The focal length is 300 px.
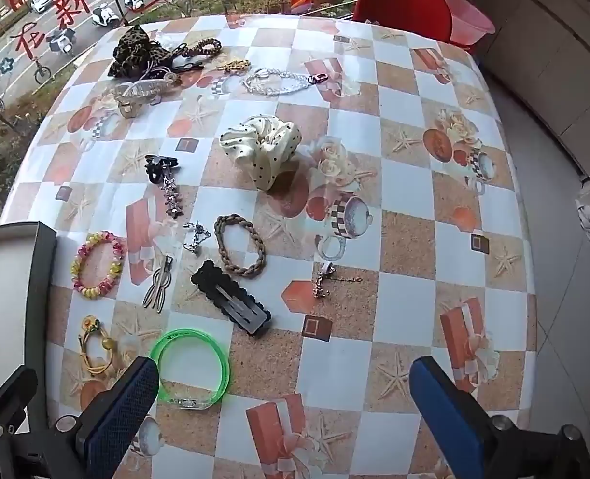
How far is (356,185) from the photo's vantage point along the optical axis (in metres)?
0.310

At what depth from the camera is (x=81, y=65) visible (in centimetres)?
39.2

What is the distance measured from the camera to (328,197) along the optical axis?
0.304 metres

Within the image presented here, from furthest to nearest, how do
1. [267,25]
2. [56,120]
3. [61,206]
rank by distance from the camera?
[267,25] > [56,120] > [61,206]

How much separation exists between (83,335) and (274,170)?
0.868 feet

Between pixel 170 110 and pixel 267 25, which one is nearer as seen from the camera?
pixel 170 110

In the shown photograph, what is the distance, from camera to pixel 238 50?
0.391 meters

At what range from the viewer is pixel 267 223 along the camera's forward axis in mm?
292

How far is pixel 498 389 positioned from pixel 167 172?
17.02 inches

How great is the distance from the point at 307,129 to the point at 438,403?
0.316 metres

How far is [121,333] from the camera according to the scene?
0.249 metres

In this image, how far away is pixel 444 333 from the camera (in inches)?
10.20

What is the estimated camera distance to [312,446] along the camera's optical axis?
22.1 cm

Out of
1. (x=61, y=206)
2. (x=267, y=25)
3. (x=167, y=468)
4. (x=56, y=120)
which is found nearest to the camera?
(x=167, y=468)

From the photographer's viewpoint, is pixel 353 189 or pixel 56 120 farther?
pixel 56 120

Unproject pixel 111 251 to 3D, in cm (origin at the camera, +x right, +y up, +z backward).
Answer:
(-19.8, -0.7, -27.9)

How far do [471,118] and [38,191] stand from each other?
62.5cm

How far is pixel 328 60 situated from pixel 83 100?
0.389 metres

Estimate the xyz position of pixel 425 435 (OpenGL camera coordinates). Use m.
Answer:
(0.132, -0.186, -0.223)

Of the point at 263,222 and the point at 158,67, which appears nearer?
the point at 263,222

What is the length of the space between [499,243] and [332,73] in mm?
312

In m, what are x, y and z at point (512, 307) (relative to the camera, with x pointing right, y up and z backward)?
(0.246, -0.068, -0.262)

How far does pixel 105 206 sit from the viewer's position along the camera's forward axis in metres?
0.296
